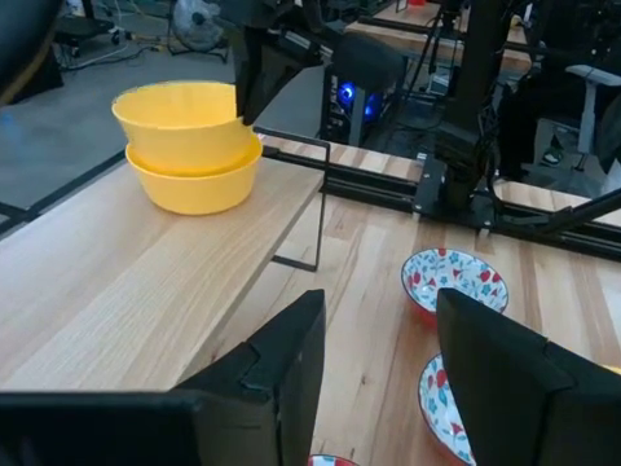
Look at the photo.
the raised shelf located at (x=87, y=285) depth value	31.1 cm
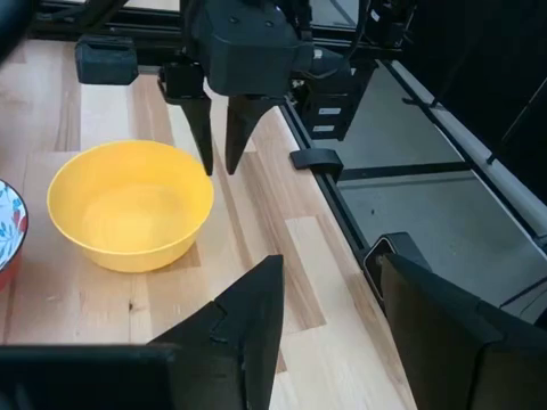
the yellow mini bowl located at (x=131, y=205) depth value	34.1 cm
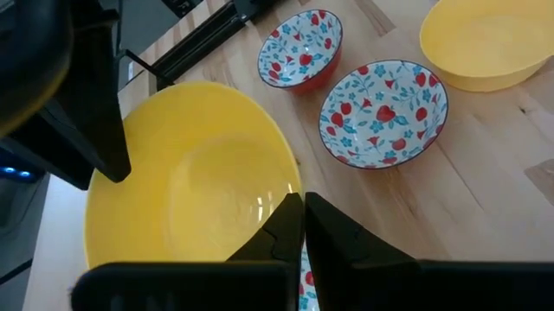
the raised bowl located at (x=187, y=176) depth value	16.3 cm
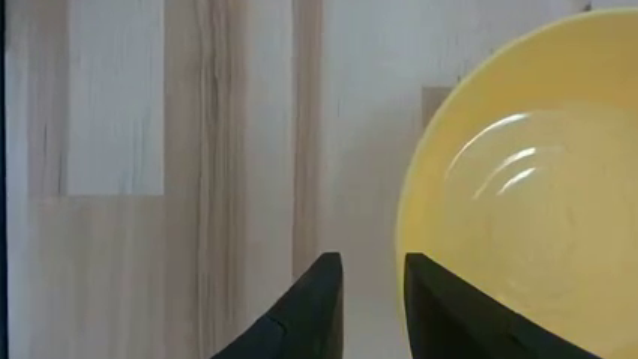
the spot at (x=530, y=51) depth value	12.3 cm
